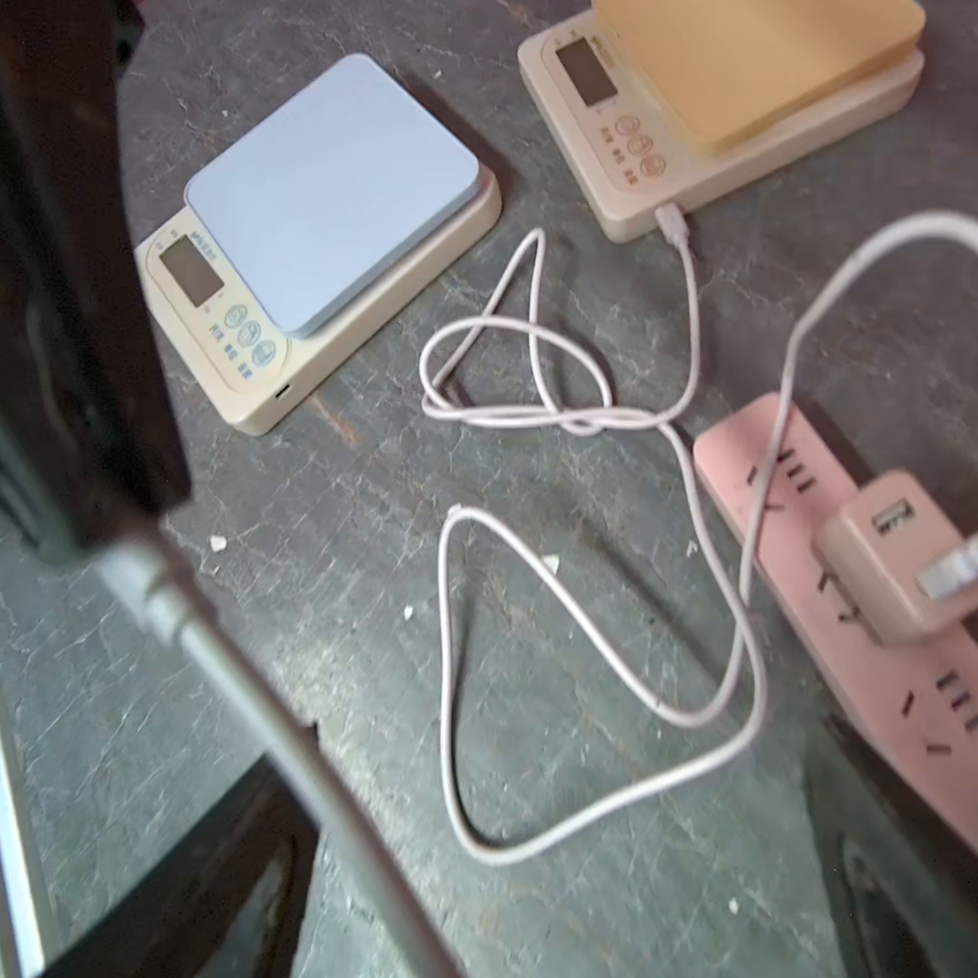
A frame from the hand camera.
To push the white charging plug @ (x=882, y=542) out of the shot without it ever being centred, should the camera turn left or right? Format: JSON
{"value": "left"}
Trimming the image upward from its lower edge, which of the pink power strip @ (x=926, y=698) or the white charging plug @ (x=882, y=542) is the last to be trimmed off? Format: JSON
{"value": "the white charging plug"}
